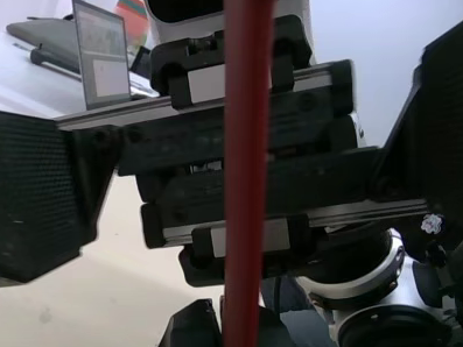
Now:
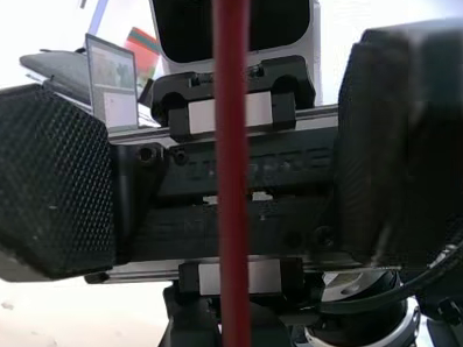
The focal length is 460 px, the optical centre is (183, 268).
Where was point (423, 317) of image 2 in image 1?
[409, 258]
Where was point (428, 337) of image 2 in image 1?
[411, 277]
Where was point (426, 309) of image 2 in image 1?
[413, 251]
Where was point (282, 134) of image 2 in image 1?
moved
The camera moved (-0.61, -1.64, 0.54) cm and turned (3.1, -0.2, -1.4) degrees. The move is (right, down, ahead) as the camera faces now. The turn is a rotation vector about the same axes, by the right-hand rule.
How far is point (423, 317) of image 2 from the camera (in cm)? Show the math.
Same point in image 1: (409, 258)
Lens distortion: small
Without the rotation = (409, 258) rotated by (-3.1, 0.2, 1.4) degrees = (411, 288)
Parallax in y = 288 - 317 = -29 px
Pixels from centre = 288 - 268 = 20 px
Depth = (focal length × move down - pixels from centre × move ahead) / parallax = (460 × (-1.64) - 20 × 0.54) / (-29) = (-754.4 - 10.8) / (-29) = -765.2 / (-29) = 26.4 cm
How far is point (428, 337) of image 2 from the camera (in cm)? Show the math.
Same point in image 1: (411, 277)
Lens distortion: small
Without the rotation = (411, 277) rotated by (-3.1, 0.2, 1.4) degrees = (413, 308)
Parallax in y = 308 - 337 = -29 px
Pixels from centre = 308 - 268 = 40 px
Depth = (focal length × move down - pixels from centre × move ahead) / parallax = (460 × (-1.64) - 40 × 0.54) / (-29) = (-754.4 - 21.6) / (-29) = -776 / (-29) = 26.8 cm
